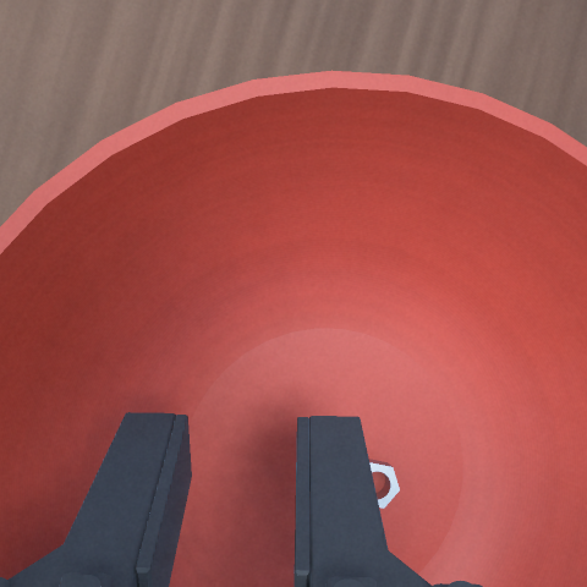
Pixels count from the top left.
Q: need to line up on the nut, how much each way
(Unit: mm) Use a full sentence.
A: Lining up the fingers on the nut means moving them 31 mm right and 26 mm down.
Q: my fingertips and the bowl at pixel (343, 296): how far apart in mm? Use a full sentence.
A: The separation between the fingertips and the bowl measures 47 mm.
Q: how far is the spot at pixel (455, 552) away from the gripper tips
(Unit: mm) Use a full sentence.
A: The Euclidean distance from the gripper fingertips to the spot at pixel (455, 552) is 67 mm.
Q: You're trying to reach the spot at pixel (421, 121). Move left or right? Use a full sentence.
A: To reach the spot at pixel (421, 121), the hand has to go right.
